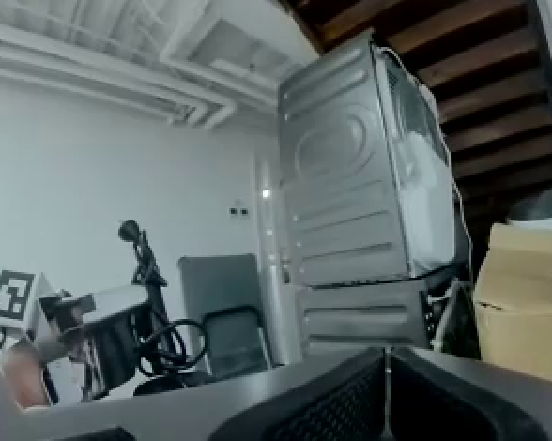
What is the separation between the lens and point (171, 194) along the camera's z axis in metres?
2.349

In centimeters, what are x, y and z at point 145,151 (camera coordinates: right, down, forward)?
(-103.0, -51.1, 229.1)

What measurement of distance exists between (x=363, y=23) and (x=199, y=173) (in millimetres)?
1729

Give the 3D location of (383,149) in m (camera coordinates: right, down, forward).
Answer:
(0.302, -0.211, 0.773)

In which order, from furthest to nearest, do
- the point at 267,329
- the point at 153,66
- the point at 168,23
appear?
the point at 267,329 > the point at 153,66 > the point at 168,23

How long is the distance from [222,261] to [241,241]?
0.354m

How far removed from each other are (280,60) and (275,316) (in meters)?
2.115

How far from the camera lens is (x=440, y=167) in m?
0.844

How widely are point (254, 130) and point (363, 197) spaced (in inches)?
91.40

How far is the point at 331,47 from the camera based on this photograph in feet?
5.200

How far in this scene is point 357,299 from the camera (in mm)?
828

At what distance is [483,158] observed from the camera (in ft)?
5.519

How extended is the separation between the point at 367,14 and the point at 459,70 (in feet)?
2.077

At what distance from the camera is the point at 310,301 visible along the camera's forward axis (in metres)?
0.984

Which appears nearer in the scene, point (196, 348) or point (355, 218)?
point (355, 218)

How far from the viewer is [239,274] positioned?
92.79 inches

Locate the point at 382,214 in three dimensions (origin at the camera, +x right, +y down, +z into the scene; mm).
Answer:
(294, -14, 771)

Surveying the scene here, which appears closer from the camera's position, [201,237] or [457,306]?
[457,306]

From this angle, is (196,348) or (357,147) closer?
(357,147)

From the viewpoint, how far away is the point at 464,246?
2.803 feet

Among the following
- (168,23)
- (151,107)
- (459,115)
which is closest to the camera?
(459,115)

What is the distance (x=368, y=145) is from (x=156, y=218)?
185.0 cm

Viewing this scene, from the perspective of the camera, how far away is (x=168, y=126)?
7.962 feet
